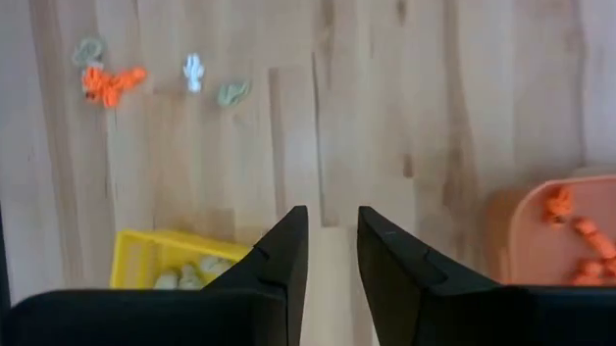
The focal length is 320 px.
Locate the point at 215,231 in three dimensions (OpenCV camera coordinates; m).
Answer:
(-0.094, 0.059, 0.323)

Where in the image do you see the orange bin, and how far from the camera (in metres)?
[564,231], 0.274 metres

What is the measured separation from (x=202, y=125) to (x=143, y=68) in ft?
0.283

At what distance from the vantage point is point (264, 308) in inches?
1.54

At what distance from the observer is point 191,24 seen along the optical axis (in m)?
0.313

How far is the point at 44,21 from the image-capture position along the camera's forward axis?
333 mm

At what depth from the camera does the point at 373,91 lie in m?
0.294

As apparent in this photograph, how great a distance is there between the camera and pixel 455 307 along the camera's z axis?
0.051m

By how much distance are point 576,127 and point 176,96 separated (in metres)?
0.369

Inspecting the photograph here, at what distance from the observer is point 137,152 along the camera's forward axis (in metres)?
0.329

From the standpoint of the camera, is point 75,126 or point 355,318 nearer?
point 355,318

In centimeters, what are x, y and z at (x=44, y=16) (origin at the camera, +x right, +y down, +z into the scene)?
(-27.9, -16.6, 33.3)

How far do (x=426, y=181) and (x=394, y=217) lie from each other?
0.142 ft

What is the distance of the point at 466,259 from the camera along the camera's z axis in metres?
0.292

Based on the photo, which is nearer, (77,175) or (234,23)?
(234,23)

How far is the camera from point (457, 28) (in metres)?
0.280

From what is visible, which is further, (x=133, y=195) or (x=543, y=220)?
(x=133, y=195)

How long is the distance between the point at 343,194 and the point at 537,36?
8.53 inches
